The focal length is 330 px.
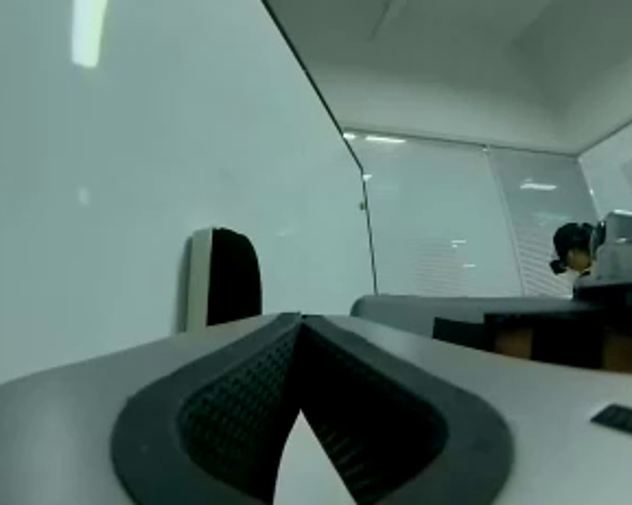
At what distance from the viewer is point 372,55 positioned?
7.556ft

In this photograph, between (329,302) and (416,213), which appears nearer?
(329,302)

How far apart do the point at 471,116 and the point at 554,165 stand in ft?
3.21

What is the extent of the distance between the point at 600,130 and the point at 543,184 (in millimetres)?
850

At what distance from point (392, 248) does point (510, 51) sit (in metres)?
2.57

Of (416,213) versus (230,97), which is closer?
(230,97)

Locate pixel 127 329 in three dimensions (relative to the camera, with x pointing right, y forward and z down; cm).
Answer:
(-10.9, 18.4, 5.0)

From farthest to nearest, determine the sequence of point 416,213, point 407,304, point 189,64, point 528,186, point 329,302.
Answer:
point 528,186
point 416,213
point 329,302
point 189,64
point 407,304

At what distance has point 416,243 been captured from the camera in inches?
85.03

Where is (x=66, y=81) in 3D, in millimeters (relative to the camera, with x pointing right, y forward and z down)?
(-139, 136, -86)

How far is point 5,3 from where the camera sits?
9.1 cm

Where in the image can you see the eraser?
(224, 276)

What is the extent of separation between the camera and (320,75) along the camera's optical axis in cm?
216.4

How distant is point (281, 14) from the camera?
215.8cm

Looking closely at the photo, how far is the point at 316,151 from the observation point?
1.976ft

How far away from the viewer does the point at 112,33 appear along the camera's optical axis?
162 mm

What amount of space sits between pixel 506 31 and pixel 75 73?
12.560ft

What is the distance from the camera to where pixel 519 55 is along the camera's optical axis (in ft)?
8.99
